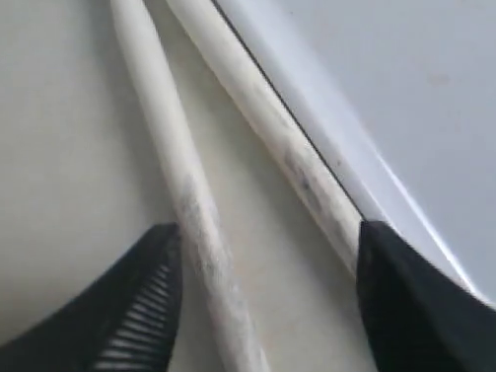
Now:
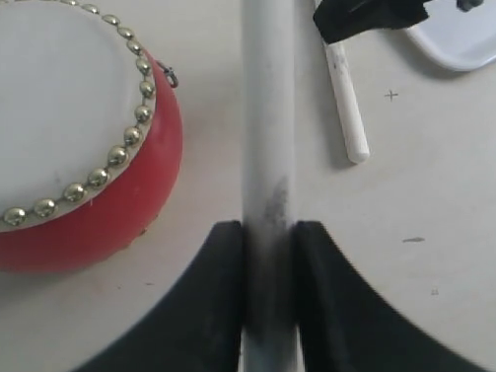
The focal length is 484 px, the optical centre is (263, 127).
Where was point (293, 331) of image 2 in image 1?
on the gripper
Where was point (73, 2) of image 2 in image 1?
out of view
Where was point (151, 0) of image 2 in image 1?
out of view
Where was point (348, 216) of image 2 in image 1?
out of view
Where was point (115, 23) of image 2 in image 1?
out of view
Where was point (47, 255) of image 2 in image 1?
out of view
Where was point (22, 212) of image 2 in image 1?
out of view
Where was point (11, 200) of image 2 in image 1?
out of view
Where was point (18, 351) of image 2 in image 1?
out of view
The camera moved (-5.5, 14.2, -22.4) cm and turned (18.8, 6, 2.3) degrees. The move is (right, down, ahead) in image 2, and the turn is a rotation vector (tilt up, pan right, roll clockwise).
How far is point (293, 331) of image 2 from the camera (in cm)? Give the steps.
In image 1: it moves with the camera, so can't triangulate
Depth ≈ 10.3 cm
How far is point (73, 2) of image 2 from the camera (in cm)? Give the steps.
In image 1: out of view, so can't triangulate
Depth ≈ 25.1 cm
